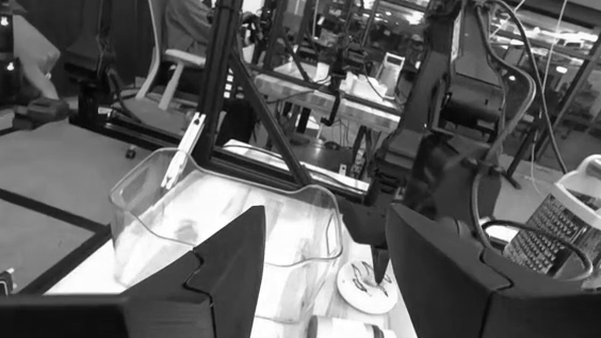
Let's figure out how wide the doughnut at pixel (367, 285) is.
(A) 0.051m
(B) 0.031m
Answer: A
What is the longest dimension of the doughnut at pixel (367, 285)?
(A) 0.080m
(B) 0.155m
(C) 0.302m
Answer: A
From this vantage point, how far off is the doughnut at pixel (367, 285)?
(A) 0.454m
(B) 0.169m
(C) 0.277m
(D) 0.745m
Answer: A
